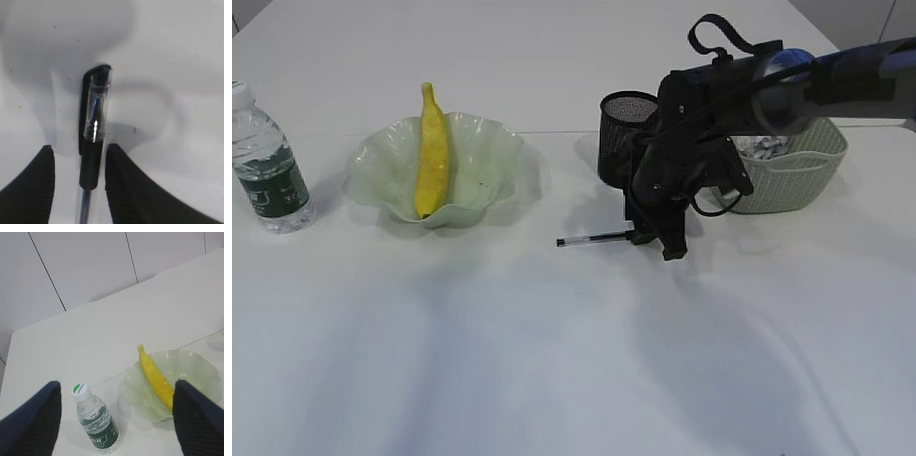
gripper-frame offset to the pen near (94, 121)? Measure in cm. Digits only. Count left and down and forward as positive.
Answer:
[-0.7, -2.3, -0.9]
